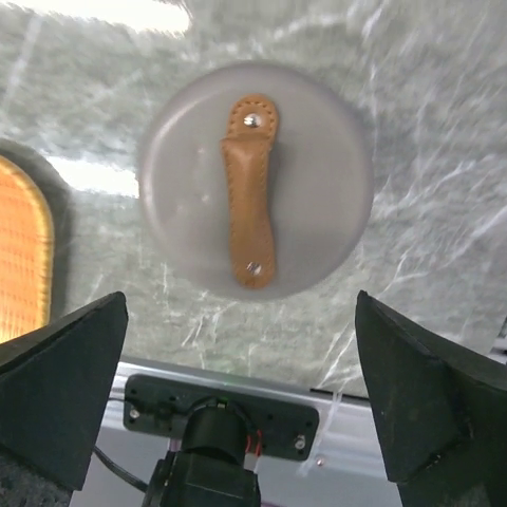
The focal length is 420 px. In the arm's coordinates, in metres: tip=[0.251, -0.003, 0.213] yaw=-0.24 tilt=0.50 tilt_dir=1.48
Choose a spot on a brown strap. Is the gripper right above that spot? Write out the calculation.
Brown strap: at (252, 118)
Where the gripper would land: (248, 260)
Error right in the picture ≈ 0.002 m
Error up in the picture ≈ 0.060 m
Picture right, in the arm's axes = (cos(yaw), sin(yaw)) = (cos(-0.24), sin(-0.24)) = (0.971, -0.238)
Picture up, in the arm's axes = (-sin(yaw), cos(yaw)) = (0.238, 0.971)
Move = error right * picture right + error up * picture up = 0.002 * (0.971, -0.238) + 0.060 * (0.238, 0.971) = (0.016, 0.058) m
New position = tip + move = (0.251, -0.003) + (0.016, 0.058) = (0.267, 0.055) m
Distance to move = sqrt(0.016^2 + 0.058^2) = 0.060 m
Lined up (within 0.02 m)? 0.060 >= 0.02, so no
